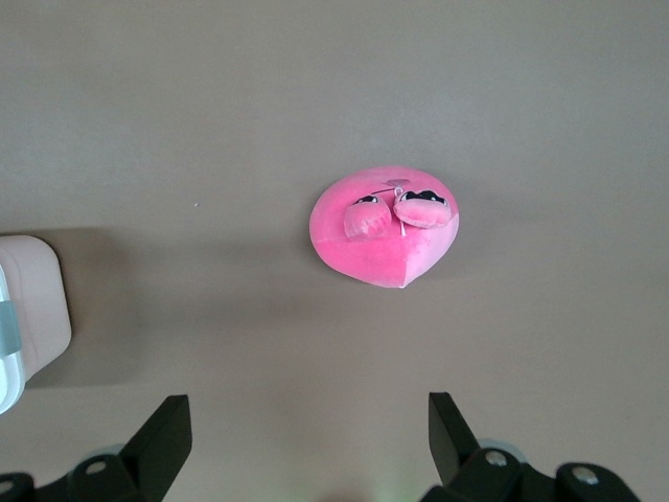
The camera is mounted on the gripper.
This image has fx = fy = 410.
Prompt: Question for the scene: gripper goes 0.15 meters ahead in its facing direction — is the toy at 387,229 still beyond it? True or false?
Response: True.

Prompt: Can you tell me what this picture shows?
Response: A pink plush toy lies on a plain grey surface, with part of a pale container at the left and two black gripper fingers at the bottom.

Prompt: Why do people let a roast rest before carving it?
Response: Resting helps the meat hold on to its juices when it is cut.

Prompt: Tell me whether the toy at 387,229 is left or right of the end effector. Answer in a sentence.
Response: I'm going with right.

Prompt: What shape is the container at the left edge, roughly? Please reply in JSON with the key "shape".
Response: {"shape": "rounded rectangle"}

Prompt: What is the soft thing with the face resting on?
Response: It is resting on a plain grey surface.

